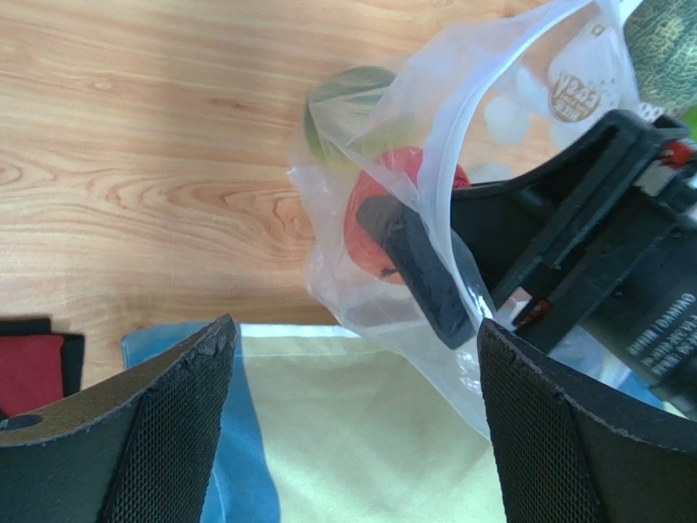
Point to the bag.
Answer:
(508, 106)

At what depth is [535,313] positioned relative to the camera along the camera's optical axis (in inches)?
7.34

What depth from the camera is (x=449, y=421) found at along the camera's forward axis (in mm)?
339

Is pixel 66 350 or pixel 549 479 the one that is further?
pixel 66 350

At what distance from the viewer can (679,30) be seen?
1.456ft

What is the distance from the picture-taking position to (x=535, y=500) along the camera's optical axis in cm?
9.9

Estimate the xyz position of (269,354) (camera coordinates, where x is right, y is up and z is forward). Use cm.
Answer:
(-5.2, -6.2, 33.9)

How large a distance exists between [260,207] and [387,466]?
206 millimetres

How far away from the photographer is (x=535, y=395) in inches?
3.94

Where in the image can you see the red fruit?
(362, 250)

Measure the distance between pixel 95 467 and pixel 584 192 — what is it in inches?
5.60

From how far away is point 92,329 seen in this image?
0.345 m

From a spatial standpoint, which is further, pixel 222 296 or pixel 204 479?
pixel 222 296

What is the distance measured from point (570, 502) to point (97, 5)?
1.219 ft

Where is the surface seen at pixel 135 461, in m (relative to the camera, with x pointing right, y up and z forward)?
(-0.035, -0.033, 0.084)

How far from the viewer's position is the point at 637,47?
462 mm

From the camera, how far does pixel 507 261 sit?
0.183 m

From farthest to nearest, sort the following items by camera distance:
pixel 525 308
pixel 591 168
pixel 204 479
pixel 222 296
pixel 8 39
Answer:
pixel 222 296 → pixel 8 39 → pixel 525 308 → pixel 591 168 → pixel 204 479

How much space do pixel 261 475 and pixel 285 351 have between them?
0.266 ft
